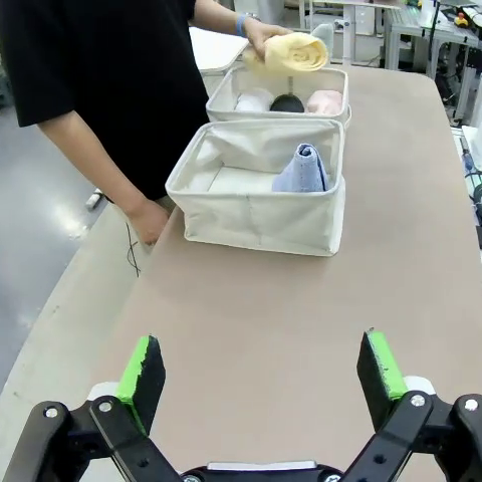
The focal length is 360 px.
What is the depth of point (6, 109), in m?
3.546
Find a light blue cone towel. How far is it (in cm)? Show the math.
Pixel: (303, 176)
Edges: (299, 145), (299, 192)
Apparent size = 192 - 145 = 47 px
Physical size ≈ 6.8 cm
Depth = focal length × physical size / apparent size = 360 × 6.8 / 47 = 52.1 cm
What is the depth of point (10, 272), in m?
1.874
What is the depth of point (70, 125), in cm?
60.0
